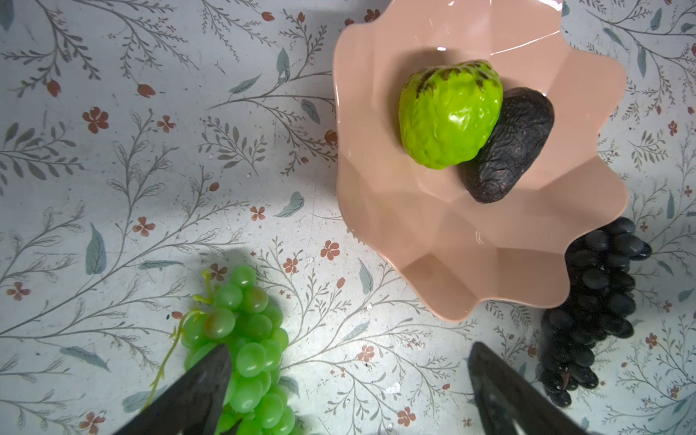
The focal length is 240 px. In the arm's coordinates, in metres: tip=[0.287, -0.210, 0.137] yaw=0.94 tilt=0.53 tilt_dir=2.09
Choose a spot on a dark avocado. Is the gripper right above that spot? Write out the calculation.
Dark avocado: at (489, 174)
Where the gripper would land: (314, 280)
Offset right in the picture ~ 0.137 m
Offset up in the picture ~ 0.084 m
Picture right, in the arm's axes = (cos(yaw), sin(yaw)) = (cos(0.94), sin(0.94)) = (0.590, 0.808)
Picture up, in the arm's axes = (-sin(yaw), cos(yaw)) = (-0.808, 0.590)
Move = offset right * picture right + offset up * picture up = 0.137 * (0.590, 0.808) + 0.084 * (-0.808, 0.590) = (0.013, 0.160) m
Target = tip + move = (0.287, -0.210) + (0.013, 0.160) = (0.300, -0.050) m
Distance to move = sqrt(0.013**2 + 0.160**2) = 0.161 m
Lined up (within 0.02 m)? 0.161 >= 0.02, so no
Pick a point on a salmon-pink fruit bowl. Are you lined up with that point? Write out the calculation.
Salmon-pink fruit bowl: at (469, 252)
Where the gripper would land: (314, 280)
Offset right in the picture ~ 0.134 m
Offset up in the picture ~ 0.022 m
Picture right, in the arm's axes = (cos(yaw), sin(yaw)) = (cos(0.94), sin(0.94)) = (0.590, 0.808)
Picture up, in the arm's axes = (-sin(yaw), cos(yaw)) = (-0.808, 0.590)
Move = offset right * picture right + offset up * picture up = 0.134 * (0.590, 0.808) + 0.022 * (-0.808, 0.590) = (0.061, 0.121) m
Target = tip + move = (0.287, -0.210) + (0.061, 0.121) = (0.348, -0.089) m
Distance to move = sqrt(0.061**2 + 0.121**2) = 0.136 m
Lined up (within 0.02 m)? 0.136 >= 0.02, so no
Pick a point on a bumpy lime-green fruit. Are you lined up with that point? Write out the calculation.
Bumpy lime-green fruit: at (450, 102)
Where the gripper would land: (314, 280)
Offset right in the picture ~ 0.081 m
Offset up in the picture ~ 0.121 m
Picture right, in the arm's axes = (cos(yaw), sin(yaw)) = (cos(0.94), sin(0.94)) = (0.590, 0.808)
Picture up, in the arm's axes = (-sin(yaw), cos(yaw)) = (-0.808, 0.590)
Move = offset right * picture right + offset up * picture up = 0.081 * (0.590, 0.808) + 0.121 * (-0.808, 0.590) = (-0.050, 0.137) m
Target = tip + move = (0.287, -0.210) + (-0.050, 0.137) = (0.237, -0.073) m
Distance to move = sqrt((-0.050)**2 + 0.137**2) = 0.146 m
Lined up (within 0.02 m)? 0.146 >= 0.02, so no
